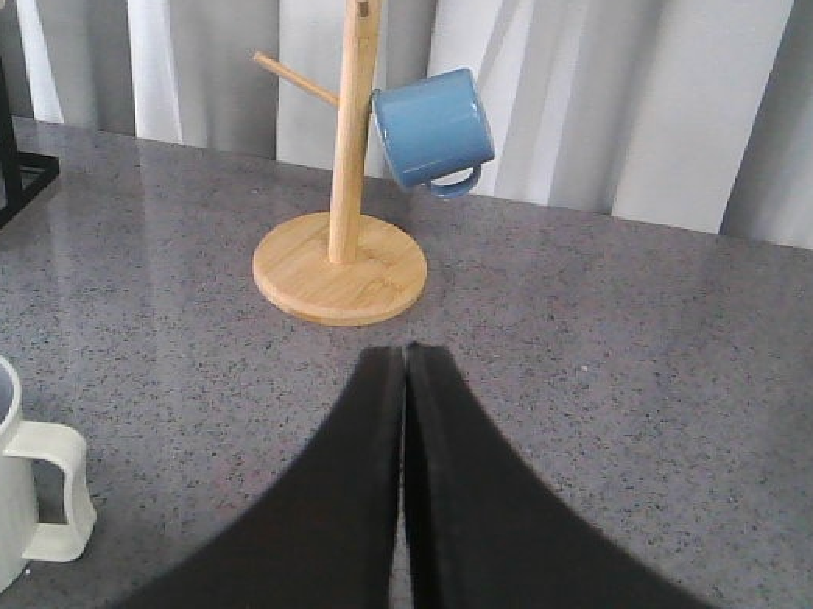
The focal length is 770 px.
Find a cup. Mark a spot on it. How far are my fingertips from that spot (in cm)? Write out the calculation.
Where the fingertips would meet: pixel (420, 427), depth ≈ 11.7 cm
Cup: pixel (432, 125), depth ≈ 49.2 cm
Ahead = object depth - fingertip depth = 49.2 - 11.7 = 37.5 cm
Right of the fingertips ≈ 1.7 cm
Down from the fingertips ≈ -9.1 cm
Distance = √(ahead² + right² + down²) = √(37.5² + 1.7² + (-9.1)²) = 38.6 cm
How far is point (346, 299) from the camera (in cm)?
54.6
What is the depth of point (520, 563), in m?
0.060
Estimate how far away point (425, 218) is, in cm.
66.5
